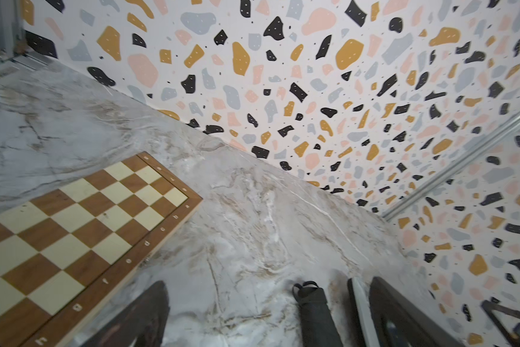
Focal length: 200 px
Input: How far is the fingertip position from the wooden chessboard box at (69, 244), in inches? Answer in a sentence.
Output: The wooden chessboard box at (69, 244) is located 8.9 inches from the end effector's fingertips.
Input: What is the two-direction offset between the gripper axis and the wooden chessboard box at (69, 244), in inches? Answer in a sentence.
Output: The alignment correction needed for the wooden chessboard box at (69, 244) in the gripper's frame is 7.9 inches to the left and 2.4 inches down.
